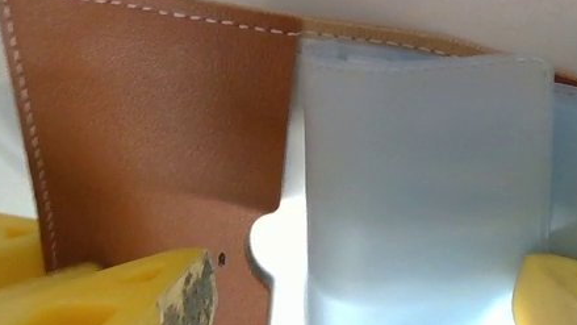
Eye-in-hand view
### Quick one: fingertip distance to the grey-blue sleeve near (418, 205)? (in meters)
0.016

